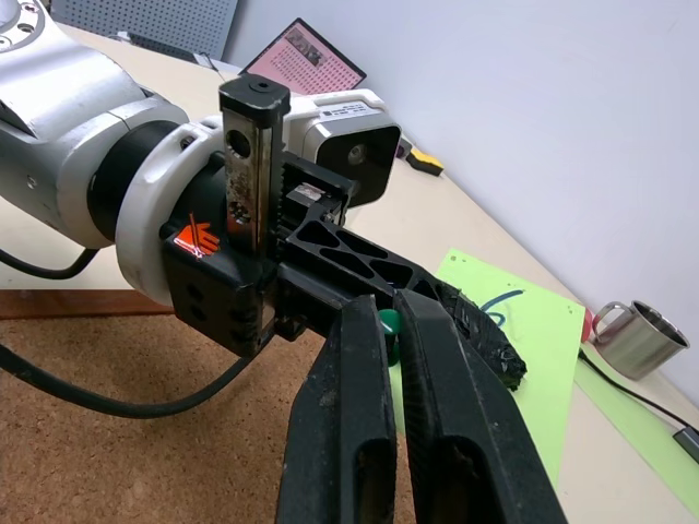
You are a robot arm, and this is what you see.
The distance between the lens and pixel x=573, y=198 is 63.2 centimeters.
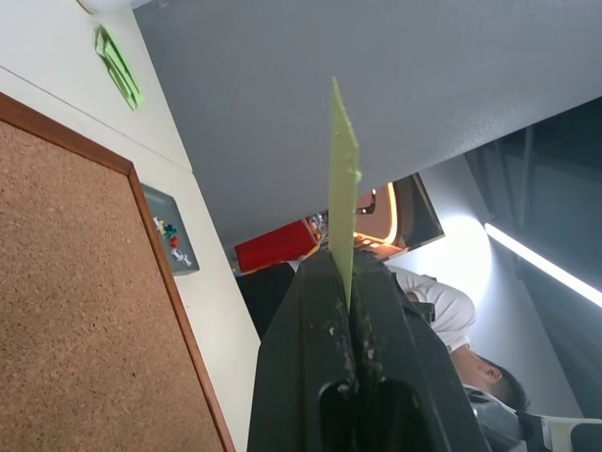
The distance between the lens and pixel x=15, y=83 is 24.0 centimeters.
